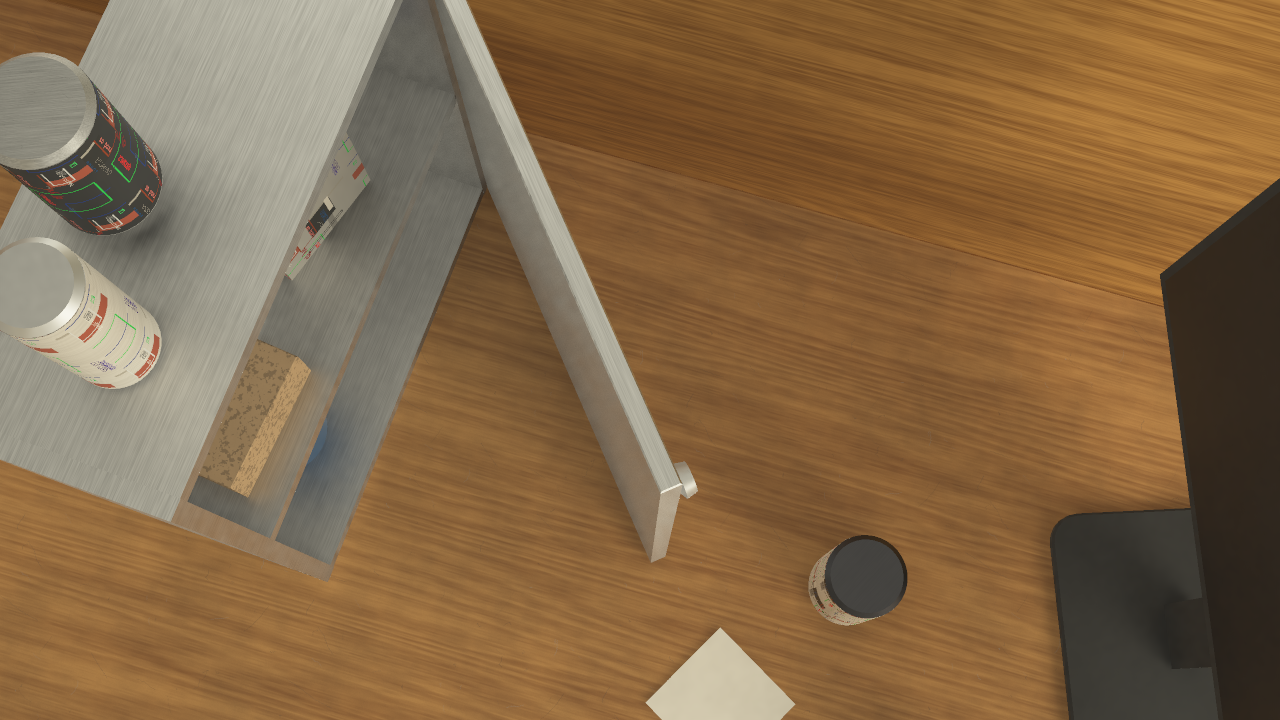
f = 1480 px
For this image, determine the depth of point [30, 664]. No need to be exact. approximately 1.28 m
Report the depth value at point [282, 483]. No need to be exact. approximately 1.08 m
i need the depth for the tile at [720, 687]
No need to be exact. approximately 1.28 m
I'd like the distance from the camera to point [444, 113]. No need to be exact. approximately 1.14 m
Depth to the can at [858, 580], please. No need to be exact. approximately 1.18 m
